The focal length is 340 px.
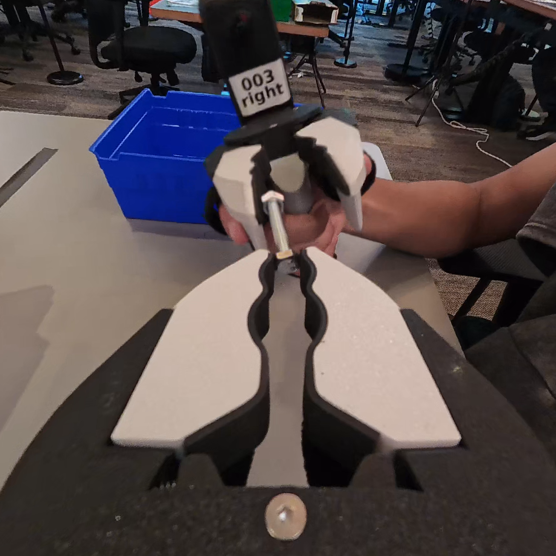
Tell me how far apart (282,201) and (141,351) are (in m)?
0.09

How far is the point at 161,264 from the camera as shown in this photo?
0.42 meters

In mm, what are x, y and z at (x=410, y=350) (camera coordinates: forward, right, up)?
(80, 31, -17)

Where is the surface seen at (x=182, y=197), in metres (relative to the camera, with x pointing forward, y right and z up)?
(0.443, -0.121, 0.102)

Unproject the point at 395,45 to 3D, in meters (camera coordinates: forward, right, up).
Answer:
(4.461, 1.548, 3.045)

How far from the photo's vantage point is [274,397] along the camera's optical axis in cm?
31.4

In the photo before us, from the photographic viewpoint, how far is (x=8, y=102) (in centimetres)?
238.4

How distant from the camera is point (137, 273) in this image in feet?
1.35

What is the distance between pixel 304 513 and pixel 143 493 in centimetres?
2.6

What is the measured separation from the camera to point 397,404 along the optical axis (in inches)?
2.68

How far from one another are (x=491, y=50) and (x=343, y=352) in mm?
3778

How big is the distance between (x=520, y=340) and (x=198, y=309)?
1.204ft

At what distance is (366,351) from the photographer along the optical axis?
8.0 centimetres

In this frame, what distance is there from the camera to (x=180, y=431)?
0.07 m

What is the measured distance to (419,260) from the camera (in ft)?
1.51

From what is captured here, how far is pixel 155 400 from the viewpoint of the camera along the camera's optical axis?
7.1cm
